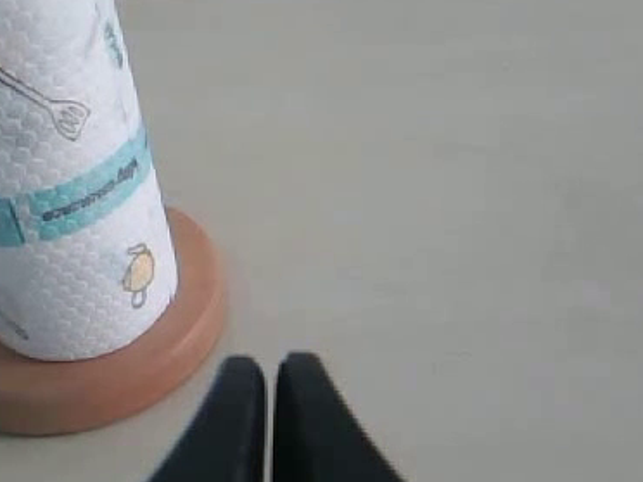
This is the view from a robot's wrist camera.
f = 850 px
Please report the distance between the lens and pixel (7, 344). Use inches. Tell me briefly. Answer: The range from the camera to pixel (7, 344) is 12.9 inches.
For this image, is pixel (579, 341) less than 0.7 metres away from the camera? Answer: yes
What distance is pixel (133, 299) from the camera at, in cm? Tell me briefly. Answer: From where the picture was taken, pixel (133, 299) is about 32.1 centimetres away.
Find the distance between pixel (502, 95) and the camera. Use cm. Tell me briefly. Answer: The camera is separated from pixel (502, 95) by 50.2 centimetres.
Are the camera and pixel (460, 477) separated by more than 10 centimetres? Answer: yes
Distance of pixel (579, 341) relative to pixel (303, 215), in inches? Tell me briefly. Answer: The distance of pixel (303, 215) from pixel (579, 341) is about 5.7 inches.
